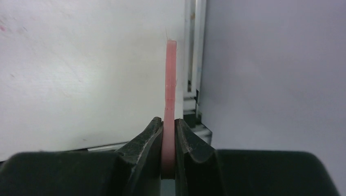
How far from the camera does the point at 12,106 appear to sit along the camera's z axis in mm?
277

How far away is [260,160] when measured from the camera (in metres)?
0.031

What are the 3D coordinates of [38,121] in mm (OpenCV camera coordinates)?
(-227, 40, 297)

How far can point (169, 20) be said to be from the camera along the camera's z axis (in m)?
0.286

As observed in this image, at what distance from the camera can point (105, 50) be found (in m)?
0.280

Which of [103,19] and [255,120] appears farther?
[103,19]

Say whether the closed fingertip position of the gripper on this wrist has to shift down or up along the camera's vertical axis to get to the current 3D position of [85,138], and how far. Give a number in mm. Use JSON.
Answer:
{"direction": "down", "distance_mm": 59}

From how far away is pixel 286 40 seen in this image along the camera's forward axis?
0.575ft

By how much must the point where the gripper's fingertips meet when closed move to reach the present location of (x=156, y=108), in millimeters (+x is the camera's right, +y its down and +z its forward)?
(-27, 3, 197)

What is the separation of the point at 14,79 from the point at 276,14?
1.177 feet

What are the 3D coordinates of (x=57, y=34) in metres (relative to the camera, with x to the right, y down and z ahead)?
(-0.165, -0.092, 0.253)

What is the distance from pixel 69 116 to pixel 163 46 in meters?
0.205

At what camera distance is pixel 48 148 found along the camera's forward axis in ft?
1.058

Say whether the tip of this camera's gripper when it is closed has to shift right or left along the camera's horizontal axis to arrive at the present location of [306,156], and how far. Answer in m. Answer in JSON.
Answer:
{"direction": "right", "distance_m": 0.028}

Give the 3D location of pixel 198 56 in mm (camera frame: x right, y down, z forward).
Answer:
(52, -79, 341)

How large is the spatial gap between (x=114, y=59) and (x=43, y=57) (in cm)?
10.2

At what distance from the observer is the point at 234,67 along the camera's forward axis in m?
0.271

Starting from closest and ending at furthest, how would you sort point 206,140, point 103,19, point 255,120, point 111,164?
point 111,164 → point 255,120 → point 103,19 → point 206,140

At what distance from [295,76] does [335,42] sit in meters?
0.042

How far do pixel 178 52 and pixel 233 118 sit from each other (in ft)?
0.481

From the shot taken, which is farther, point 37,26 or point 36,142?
point 36,142

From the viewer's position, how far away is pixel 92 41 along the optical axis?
0.269 m

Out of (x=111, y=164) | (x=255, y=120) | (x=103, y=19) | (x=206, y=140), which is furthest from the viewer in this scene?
(x=206, y=140)

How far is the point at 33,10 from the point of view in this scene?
0.235 meters

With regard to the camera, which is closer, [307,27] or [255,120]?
[307,27]

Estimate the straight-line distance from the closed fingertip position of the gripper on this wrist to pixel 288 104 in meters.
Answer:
0.130
